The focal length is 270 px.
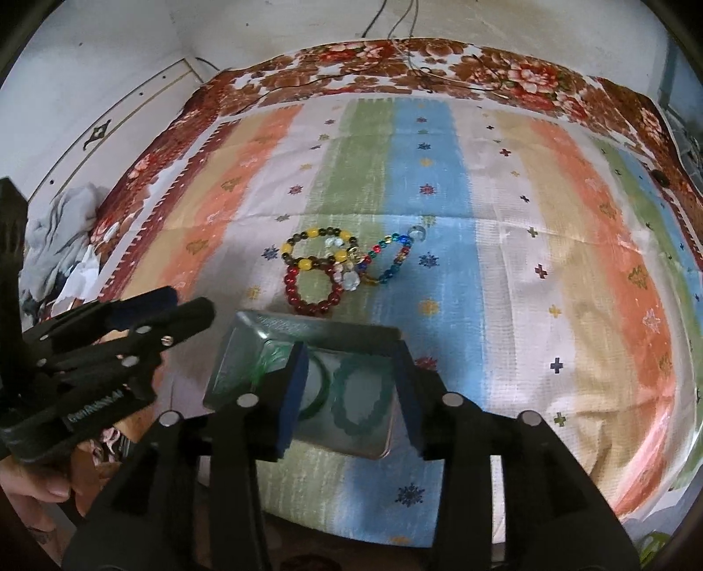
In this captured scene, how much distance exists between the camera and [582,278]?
0.242 m

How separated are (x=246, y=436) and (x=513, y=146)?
53.3 centimetres

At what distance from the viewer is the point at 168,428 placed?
0.058 meters

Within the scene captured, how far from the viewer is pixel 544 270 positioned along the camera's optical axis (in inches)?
10.13

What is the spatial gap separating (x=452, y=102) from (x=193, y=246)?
24.03 inches

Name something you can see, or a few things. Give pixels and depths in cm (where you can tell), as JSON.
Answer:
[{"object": "yellow-and-black bead bracelet", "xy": [318, 247]}, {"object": "dark red bead bracelet", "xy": [312, 289]}, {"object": "smooth green bangle", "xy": [318, 397]}, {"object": "multicoloured bead string", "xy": [390, 259]}, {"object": "shiny metal box", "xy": [246, 356], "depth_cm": 23.0}, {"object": "green beaded bracelet", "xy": [362, 397]}]

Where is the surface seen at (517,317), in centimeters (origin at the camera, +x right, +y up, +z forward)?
(16.7, -3.4, 23.4)

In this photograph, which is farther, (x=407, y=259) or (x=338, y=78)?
(x=338, y=78)

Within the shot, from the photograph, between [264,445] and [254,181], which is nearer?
[264,445]

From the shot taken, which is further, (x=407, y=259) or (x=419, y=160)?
(x=419, y=160)

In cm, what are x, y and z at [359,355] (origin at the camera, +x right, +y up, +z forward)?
(0.7, -6.3, 23.6)

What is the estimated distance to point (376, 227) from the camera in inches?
12.64

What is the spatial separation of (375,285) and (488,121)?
453 mm

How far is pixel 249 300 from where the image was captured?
292mm

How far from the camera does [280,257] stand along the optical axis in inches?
12.55

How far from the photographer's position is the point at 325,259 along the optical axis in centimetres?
30.5

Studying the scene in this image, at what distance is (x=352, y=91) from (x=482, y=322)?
632 mm

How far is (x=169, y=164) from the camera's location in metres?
0.539
